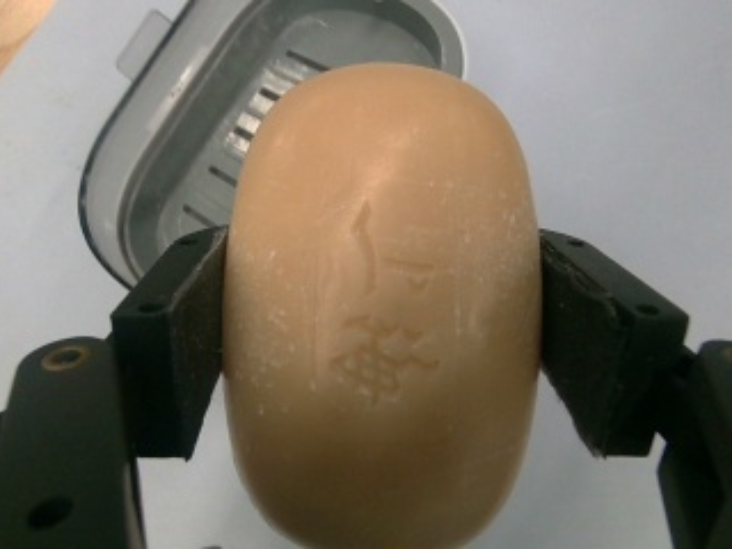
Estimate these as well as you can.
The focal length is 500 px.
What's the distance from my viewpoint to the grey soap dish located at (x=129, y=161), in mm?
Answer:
160
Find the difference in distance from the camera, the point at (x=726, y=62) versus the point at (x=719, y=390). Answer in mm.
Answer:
133
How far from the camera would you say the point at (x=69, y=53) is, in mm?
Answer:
208
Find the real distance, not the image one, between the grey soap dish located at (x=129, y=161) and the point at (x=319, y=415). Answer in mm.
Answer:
121
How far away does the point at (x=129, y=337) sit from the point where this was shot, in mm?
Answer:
72
